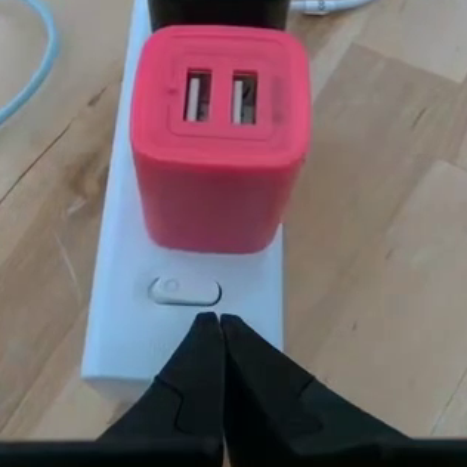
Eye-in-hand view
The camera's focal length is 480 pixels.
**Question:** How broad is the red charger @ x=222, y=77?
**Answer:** 3.2 cm

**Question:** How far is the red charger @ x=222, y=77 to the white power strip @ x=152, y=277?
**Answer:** 5.0 cm

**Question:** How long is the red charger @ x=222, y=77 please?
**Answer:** 4.9 cm

